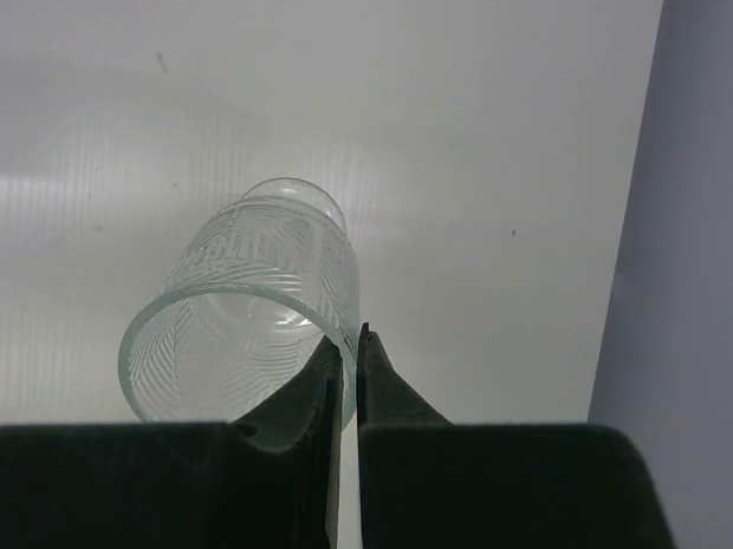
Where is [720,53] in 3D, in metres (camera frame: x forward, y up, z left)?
(0.351, 0.170, -0.272)

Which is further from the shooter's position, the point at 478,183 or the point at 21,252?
the point at 478,183

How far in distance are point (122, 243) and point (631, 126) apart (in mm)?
406

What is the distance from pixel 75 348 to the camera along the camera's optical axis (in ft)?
1.028

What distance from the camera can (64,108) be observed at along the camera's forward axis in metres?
0.293

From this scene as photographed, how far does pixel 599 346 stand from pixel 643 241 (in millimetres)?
100

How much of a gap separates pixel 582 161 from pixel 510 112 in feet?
0.248

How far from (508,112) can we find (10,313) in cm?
37.9

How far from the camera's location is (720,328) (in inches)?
12.92

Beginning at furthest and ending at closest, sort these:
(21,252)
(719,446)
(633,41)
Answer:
1. (633,41)
2. (719,446)
3. (21,252)

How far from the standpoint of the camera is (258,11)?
0.310 m

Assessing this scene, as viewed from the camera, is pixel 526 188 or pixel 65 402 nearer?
pixel 65 402

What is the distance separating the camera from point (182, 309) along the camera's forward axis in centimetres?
15.1

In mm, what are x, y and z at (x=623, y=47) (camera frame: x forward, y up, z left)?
(372, 185, -209)

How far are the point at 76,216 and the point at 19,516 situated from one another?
32.4 cm

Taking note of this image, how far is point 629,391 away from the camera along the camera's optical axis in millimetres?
402

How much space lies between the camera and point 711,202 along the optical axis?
0.345m

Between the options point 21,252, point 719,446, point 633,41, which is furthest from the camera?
point 633,41

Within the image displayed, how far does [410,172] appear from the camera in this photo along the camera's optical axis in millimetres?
347

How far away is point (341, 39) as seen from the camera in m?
0.324

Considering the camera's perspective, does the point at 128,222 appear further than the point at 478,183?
No

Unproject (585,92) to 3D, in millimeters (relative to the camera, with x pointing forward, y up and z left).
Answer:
(369, 147, -177)

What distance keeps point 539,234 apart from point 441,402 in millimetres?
159
